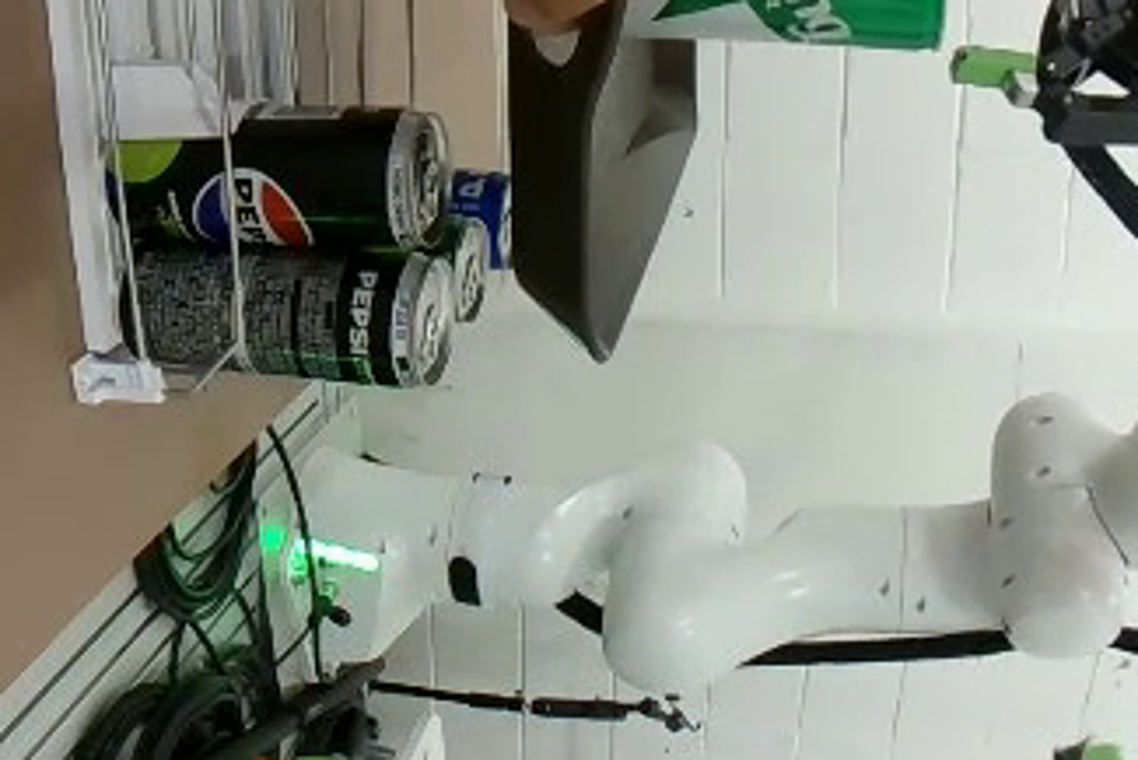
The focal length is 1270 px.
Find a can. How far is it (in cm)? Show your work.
Pixel: (320, 173)
Endpoints: (120, 178), (449, 178)
Span in the image = 449 − 120 = 329 px
Real span ≈ 13.3 cm
Depth = focal length × real span / span in the image = 1270 × 13.3 / 329 = 51.3 cm
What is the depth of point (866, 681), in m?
2.149
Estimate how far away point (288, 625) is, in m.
1.094
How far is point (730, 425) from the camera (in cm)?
203.0
